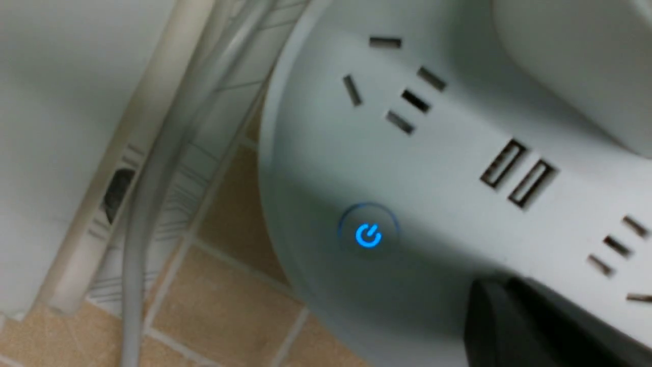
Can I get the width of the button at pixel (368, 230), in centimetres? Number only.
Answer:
1.6
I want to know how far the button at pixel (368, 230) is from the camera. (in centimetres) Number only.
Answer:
12.1
